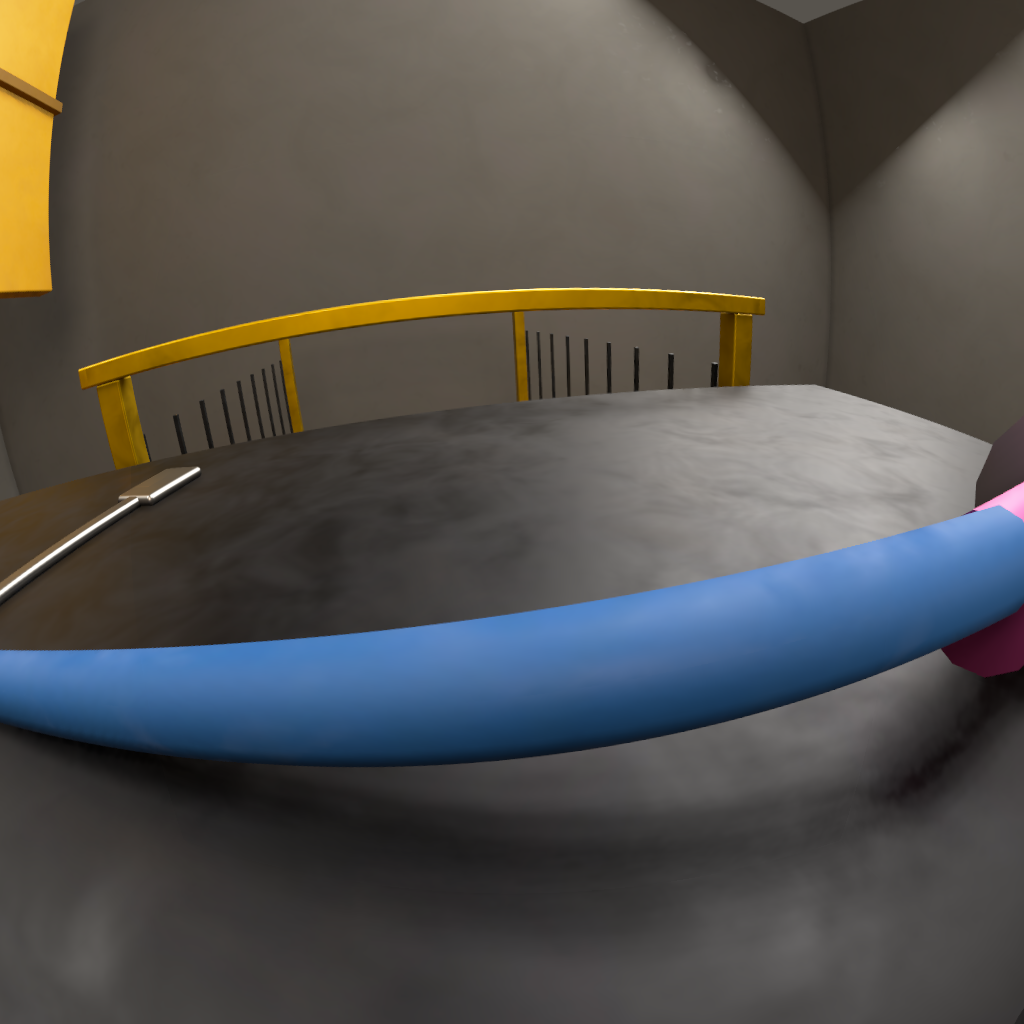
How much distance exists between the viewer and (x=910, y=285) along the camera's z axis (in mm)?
1773

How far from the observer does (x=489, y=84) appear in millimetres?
1523

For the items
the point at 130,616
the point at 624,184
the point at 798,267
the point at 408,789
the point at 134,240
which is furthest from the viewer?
the point at 798,267

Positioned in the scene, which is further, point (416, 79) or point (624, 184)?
point (624, 184)

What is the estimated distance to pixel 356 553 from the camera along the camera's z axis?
0.23 meters

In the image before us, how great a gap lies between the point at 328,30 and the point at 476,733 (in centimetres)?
251.2

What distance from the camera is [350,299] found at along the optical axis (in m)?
1.78

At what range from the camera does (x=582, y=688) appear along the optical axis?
0.253 feet

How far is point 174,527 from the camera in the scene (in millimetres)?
267

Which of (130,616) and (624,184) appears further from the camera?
(624,184)

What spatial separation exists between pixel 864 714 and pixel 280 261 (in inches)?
84.25

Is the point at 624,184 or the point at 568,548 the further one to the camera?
the point at 624,184

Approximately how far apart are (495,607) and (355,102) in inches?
87.55

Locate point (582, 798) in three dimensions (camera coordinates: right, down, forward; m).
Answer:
(0.017, 0.070, 0.104)

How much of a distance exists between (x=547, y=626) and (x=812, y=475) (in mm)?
289

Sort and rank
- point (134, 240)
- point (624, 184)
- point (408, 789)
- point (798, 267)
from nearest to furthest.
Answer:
1. point (408, 789)
2. point (134, 240)
3. point (624, 184)
4. point (798, 267)

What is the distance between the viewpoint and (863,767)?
95 mm

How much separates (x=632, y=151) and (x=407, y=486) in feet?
7.61

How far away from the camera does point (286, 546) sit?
23.6cm

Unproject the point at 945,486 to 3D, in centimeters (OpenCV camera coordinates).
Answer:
(32.3, -1.9, 26.0)

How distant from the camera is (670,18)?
4.865ft

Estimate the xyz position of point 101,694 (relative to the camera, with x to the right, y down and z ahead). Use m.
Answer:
(-0.105, 0.047, 0.087)

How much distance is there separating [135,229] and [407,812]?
93.65 inches
